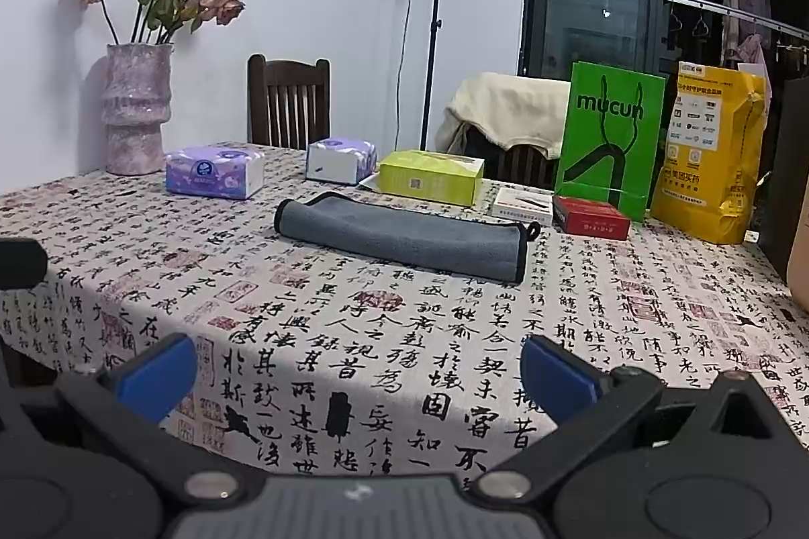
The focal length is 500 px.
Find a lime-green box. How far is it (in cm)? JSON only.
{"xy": [409, 174], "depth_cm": 82.8}
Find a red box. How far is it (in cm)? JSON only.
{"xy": [577, 217], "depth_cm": 70.3}
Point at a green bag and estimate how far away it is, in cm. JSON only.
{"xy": [613, 107], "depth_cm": 78.8}
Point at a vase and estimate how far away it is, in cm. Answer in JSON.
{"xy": [136, 95], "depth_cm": 79.5}
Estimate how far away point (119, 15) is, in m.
0.838
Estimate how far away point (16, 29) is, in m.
0.634
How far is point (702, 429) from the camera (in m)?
0.060
